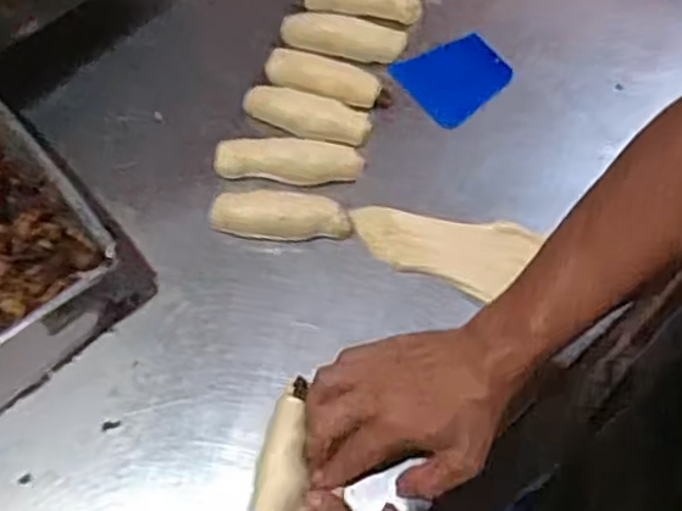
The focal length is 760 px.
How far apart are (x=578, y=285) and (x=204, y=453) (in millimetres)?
269

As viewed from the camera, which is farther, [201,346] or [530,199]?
[530,199]

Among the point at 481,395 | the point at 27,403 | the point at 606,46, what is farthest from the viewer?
the point at 606,46

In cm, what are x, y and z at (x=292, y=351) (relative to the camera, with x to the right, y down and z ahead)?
(-3.3, 6.8, 54.1)

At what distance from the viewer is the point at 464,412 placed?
44.9 centimetres

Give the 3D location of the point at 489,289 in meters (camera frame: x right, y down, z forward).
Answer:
(0.111, 0.025, 0.558)

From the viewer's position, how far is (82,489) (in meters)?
0.502

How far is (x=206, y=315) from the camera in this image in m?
0.551

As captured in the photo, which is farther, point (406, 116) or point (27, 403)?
point (406, 116)

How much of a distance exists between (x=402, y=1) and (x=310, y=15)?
0.280 ft

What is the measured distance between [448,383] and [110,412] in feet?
0.751

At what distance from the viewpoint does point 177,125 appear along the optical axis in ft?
2.095

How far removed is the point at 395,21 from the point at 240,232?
0.250 metres

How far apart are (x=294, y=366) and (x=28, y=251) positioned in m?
0.207

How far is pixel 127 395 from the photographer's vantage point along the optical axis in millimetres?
525

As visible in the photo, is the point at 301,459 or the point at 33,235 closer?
the point at 301,459

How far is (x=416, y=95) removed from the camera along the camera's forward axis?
636 millimetres

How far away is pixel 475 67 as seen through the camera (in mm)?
653

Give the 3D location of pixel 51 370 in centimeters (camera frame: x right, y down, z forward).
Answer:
(-19.8, 7.8, 53.5)

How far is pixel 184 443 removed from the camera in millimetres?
518

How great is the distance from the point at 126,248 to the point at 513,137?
0.322 m

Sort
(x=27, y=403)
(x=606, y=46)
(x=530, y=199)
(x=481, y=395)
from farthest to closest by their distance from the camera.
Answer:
1. (x=606, y=46)
2. (x=530, y=199)
3. (x=27, y=403)
4. (x=481, y=395)

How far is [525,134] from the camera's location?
0.627m
